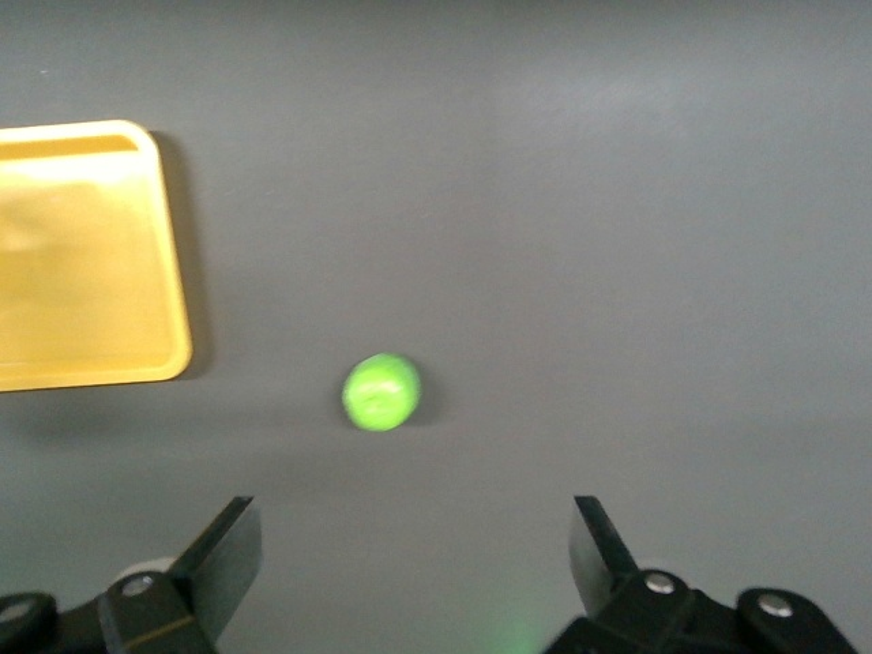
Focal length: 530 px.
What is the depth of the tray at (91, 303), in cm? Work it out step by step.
Actual size ≈ 26.7 cm
Edges: (79, 124), (96, 382)
Size in pixels = sqrt((96 - 79)^2 + (382 - 124)^2) = 259 px
Depth = focal length * actual size / size in pixels = 530 * 26.7 / 259 = 54.6 cm
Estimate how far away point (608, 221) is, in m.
0.55
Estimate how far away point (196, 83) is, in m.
0.53
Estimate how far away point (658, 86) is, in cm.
52.5
